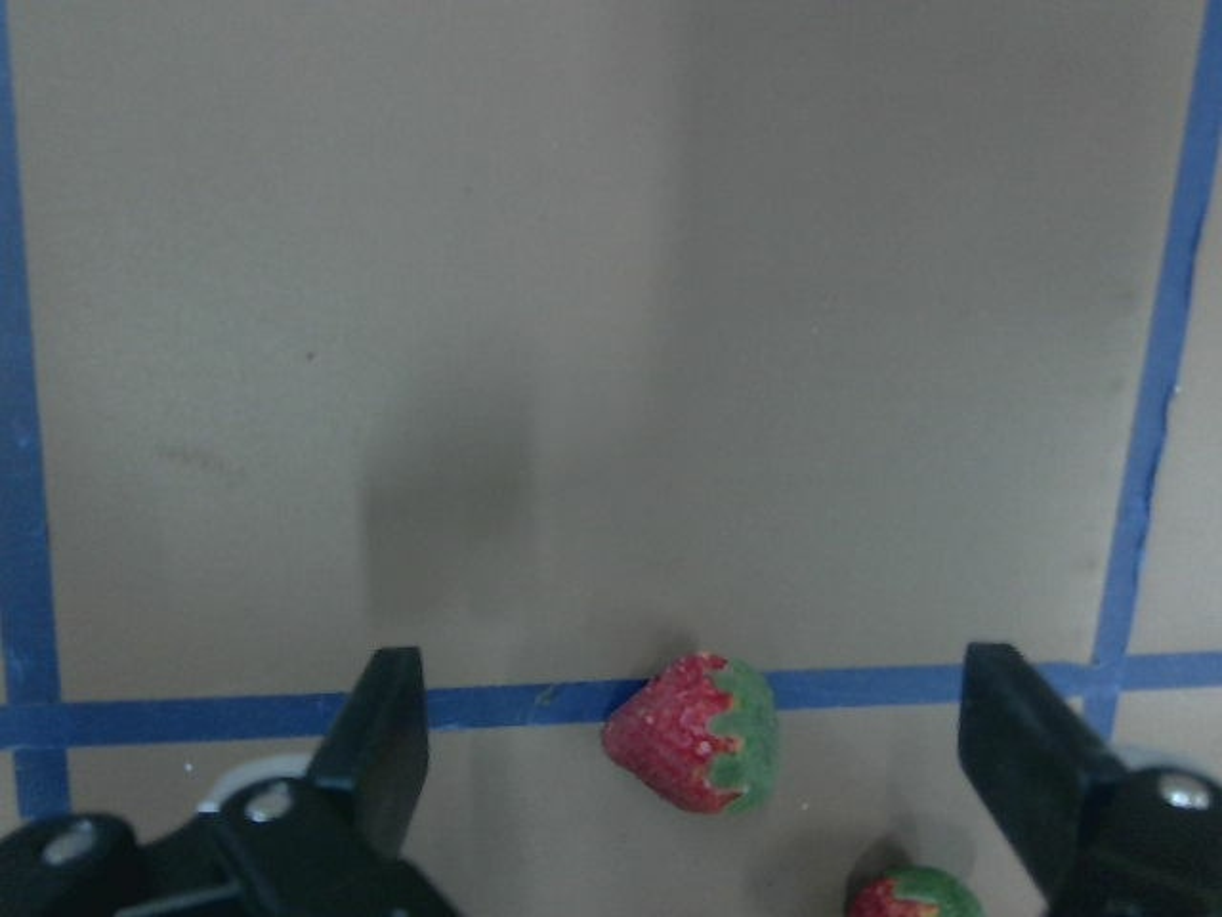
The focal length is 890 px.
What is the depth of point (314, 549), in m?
0.18
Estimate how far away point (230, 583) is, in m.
0.17
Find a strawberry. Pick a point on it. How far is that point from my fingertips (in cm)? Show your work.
Where the fingertips would meet: at (690, 672), depth: about 15.9 cm
Strawberry: at (694, 734), depth: about 17.1 cm
Forward = object depth - fingertip depth = 17.1 - 15.9 = 1.2 cm
Right of the fingertips: about 0.2 cm
Down from the fingertips: about 1.5 cm
Distance = sqrt(forward^2 + right^2 + down^2) = sqrt(1.2^2 + 0.2^2 + 1.5^2) = 1.9 cm
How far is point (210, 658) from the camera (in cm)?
17.7
